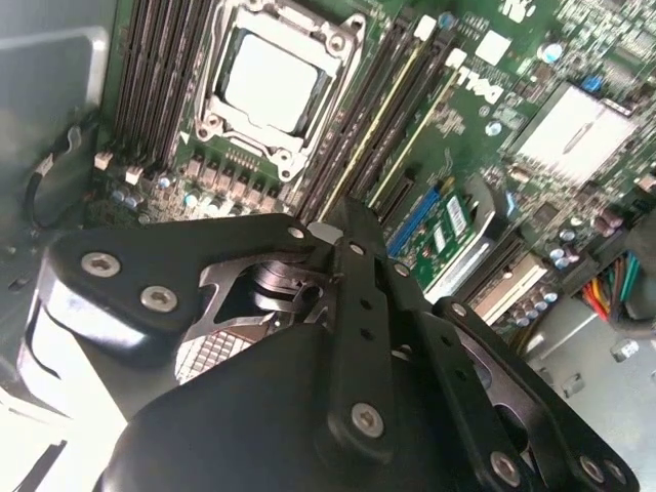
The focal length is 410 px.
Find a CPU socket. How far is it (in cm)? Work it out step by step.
Location: (283, 64)
Endpoints: (204, 72), (339, 101)
Size in the image = sqrt((339 - 204)^2 + (101 - 72)^2) = 138 px
Real size: about 7.7 cm
Distance = focal length * real size / size in the image = 410 * 7.7 / 138 = 22.9 cm
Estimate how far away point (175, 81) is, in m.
0.231
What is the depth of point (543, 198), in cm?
24.6
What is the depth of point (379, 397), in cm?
7.1
